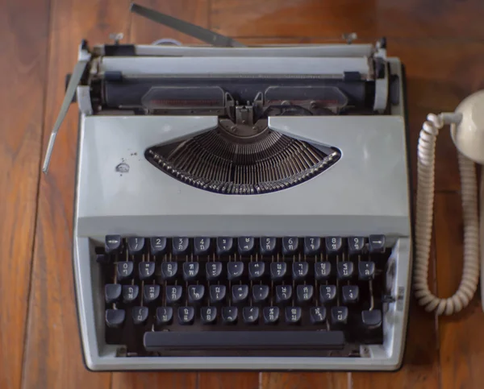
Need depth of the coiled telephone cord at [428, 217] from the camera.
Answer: 85.9 cm from the camera.
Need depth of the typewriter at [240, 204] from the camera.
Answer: 83.3 cm from the camera.
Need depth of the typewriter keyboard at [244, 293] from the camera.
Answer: 81.8 cm from the camera.
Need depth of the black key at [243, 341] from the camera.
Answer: 82.0 cm from the camera.
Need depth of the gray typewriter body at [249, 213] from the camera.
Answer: 83.0 cm from the camera.
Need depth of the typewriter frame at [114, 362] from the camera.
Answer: 82.9 cm from the camera.
